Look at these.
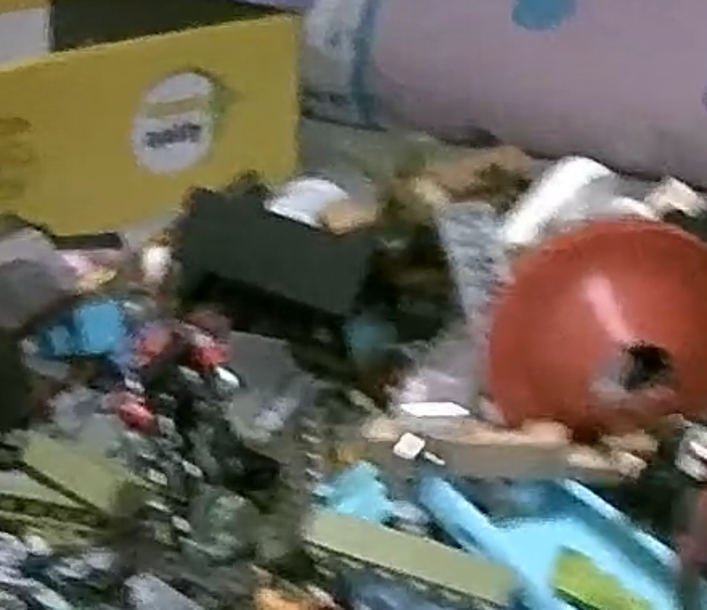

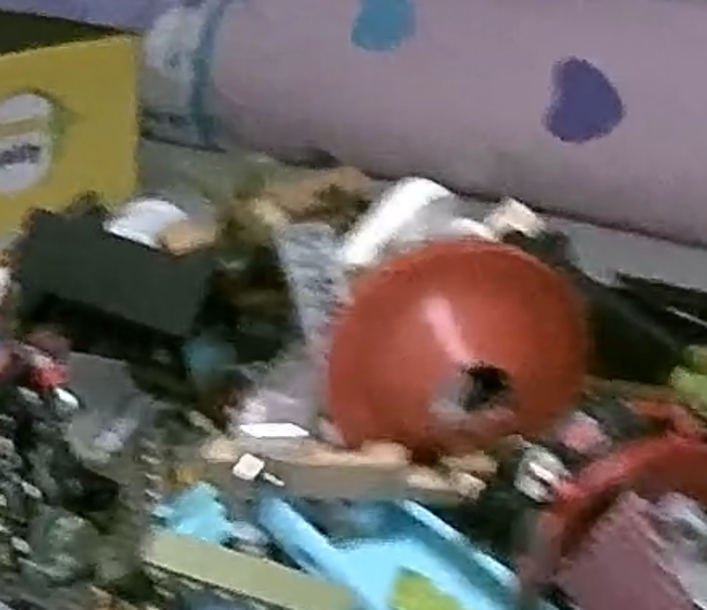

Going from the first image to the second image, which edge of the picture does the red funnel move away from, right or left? right
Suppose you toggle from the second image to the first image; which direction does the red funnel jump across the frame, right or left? right
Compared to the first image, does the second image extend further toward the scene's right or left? right
